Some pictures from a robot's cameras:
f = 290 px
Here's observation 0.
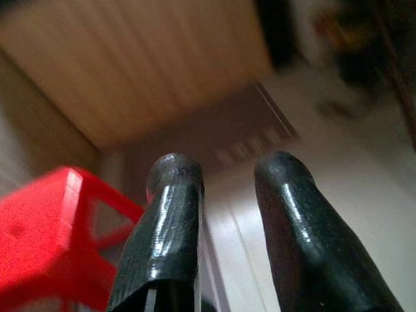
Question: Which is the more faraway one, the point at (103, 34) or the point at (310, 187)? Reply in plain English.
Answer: I'd go with the point at (103, 34).

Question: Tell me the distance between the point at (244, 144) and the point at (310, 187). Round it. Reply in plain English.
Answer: Close to 42 inches.

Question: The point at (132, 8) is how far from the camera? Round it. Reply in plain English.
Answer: I'd estimate 41 inches.

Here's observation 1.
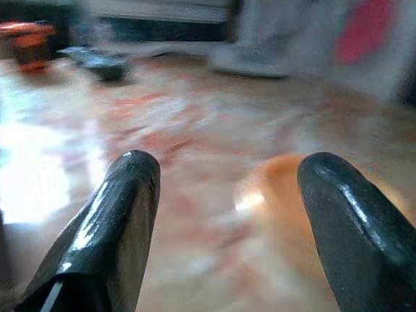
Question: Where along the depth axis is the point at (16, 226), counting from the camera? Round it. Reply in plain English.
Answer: It's roughly 9 inches from the lens.

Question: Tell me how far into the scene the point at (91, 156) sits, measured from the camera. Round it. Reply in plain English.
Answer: 13 inches from the camera.

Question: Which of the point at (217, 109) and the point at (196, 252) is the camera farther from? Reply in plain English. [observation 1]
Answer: That would be the point at (217, 109).

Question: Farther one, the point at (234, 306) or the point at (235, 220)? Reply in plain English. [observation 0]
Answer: The point at (235, 220), I'd say.

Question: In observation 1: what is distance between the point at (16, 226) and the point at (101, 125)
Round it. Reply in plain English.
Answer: The distance is about 8 inches.

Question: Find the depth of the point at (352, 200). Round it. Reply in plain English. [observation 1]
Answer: 3 inches from the camera.

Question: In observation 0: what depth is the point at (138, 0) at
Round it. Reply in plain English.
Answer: I'd estimate 40 inches.

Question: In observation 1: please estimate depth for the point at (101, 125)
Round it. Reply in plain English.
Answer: It's 16 inches away.

